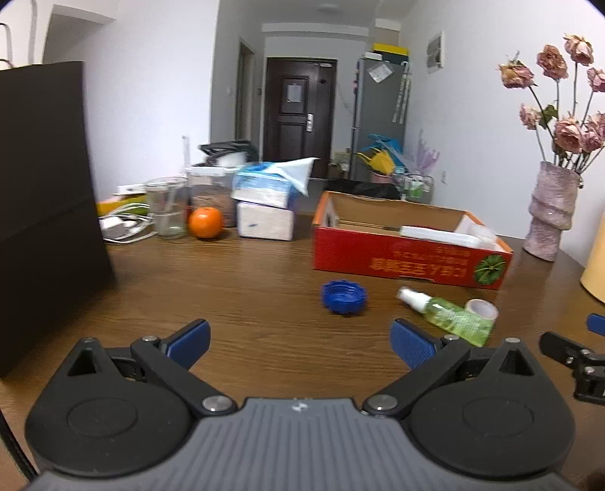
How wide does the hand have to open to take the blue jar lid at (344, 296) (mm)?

56

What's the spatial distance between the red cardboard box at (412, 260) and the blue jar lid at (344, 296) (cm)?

12.5

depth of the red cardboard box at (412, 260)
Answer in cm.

39.4

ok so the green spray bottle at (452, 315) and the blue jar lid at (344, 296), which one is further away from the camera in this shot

blue jar lid

